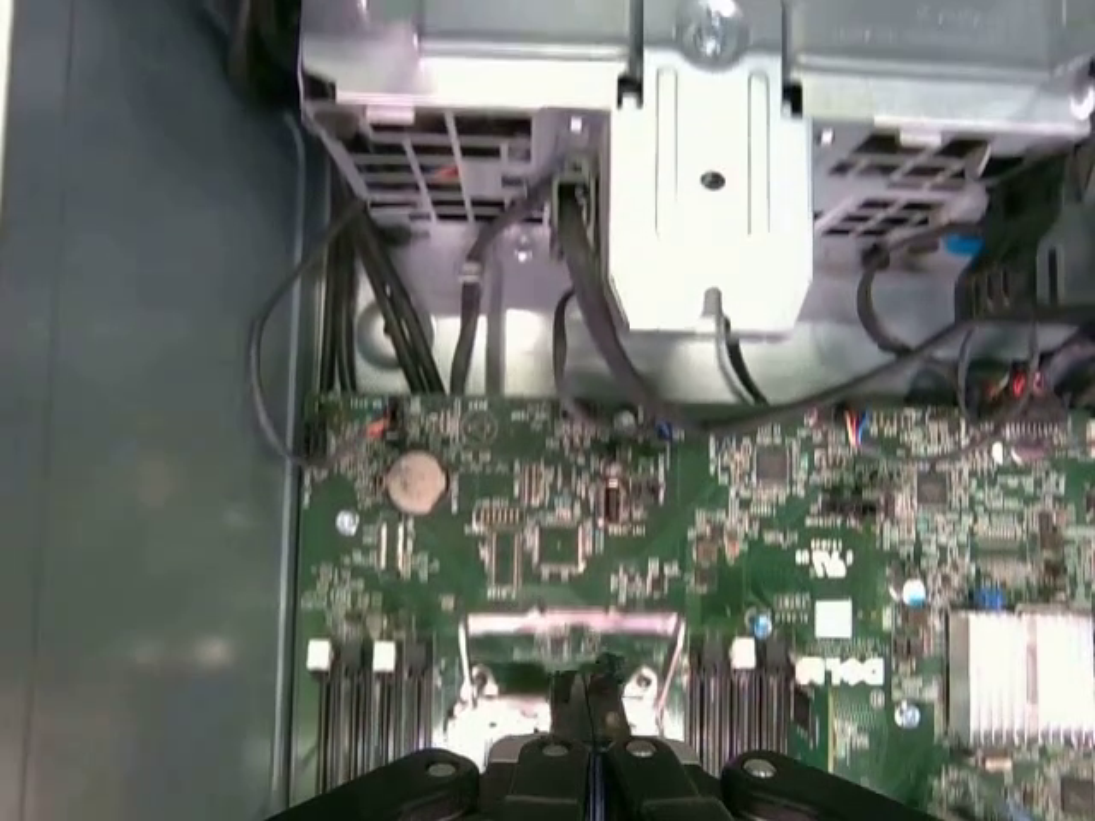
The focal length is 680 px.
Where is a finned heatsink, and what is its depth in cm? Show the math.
Pixel: (1010, 666)
Edges: (1021, 613), (1021, 741)
Apparent size = 741 − 613 = 128 px
True size ≈ 4.4 cm
Depth = focal length × true size ÷ apparent size = 680 × 4.4 ÷ 128 = 23.4 cm
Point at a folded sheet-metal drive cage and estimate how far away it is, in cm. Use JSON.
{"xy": [712, 171], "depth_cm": 16.0}
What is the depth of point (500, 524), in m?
0.236
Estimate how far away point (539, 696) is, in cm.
22.7
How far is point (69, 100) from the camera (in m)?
0.120
